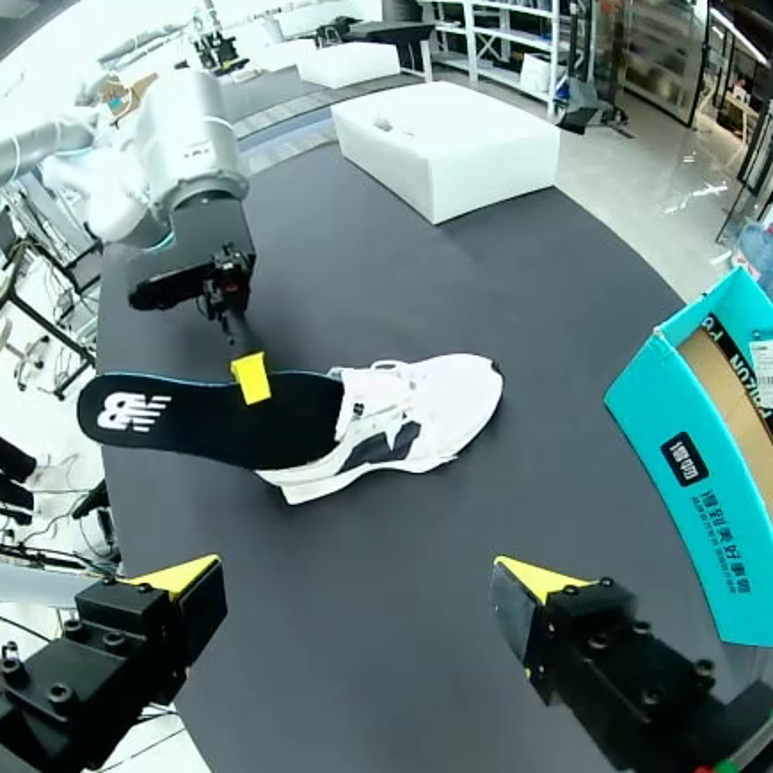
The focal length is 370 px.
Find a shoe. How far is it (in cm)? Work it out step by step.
Pixel: (409, 416)
Opposite edges: (366, 370), (390, 468)
Apparent size = sqrt((390 - 366)^2 + (468 - 370)^2) = 101 px
Actual size ≈ 10.7 cm
Distance from the camera = focal length * actual size / apparent size = 370 * 10.7 / 101 = 39.2 cm
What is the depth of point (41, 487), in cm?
151.8
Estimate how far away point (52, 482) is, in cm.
150.8
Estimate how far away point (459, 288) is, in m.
0.502
